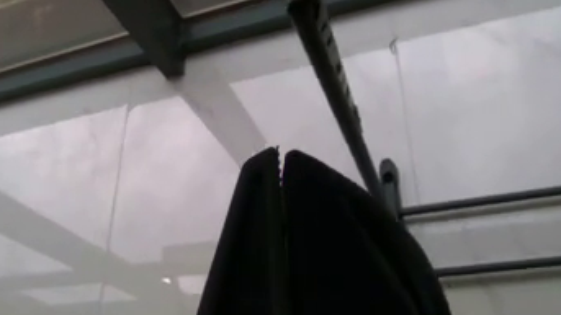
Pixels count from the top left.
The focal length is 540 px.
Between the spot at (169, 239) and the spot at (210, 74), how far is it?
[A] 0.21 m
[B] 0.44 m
B
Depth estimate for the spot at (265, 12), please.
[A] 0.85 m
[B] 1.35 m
B
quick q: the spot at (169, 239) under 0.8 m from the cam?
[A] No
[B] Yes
A
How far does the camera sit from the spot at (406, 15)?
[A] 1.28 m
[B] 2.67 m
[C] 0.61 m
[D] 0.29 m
A
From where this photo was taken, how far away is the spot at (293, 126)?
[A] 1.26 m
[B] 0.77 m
A
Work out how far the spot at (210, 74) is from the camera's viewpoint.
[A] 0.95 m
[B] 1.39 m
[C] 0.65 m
B
